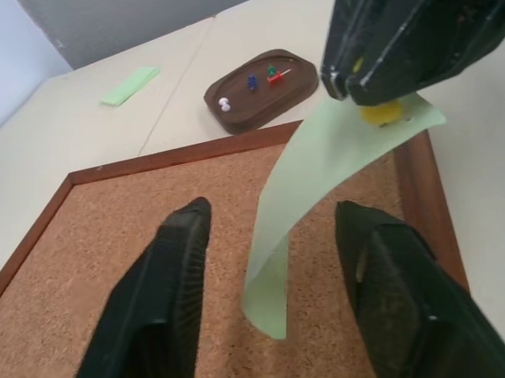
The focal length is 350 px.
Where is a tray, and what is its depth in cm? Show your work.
Location: (264, 90)
Endpoints: (216, 118), (307, 61)
Size in the image = √((307 − 216)² + (118 − 61)²) = 107 px
True size ≈ 9.0 cm
Distance from the camera = focal length × true size ÷ size in the image = 350 × 9.0 ÷ 107 = 29.4 cm
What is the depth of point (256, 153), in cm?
22.9
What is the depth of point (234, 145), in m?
0.243
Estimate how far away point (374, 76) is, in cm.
6.4
